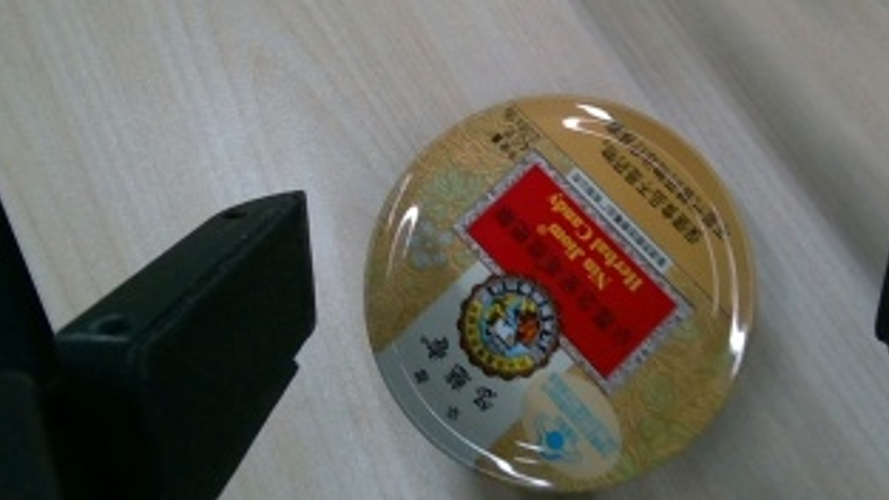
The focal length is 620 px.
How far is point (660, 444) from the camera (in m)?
0.103
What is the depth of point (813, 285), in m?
0.130
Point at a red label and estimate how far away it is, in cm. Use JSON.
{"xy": [543, 242], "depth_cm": 11.1}
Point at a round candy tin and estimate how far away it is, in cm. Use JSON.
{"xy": [560, 294], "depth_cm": 10.9}
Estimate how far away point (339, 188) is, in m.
0.140
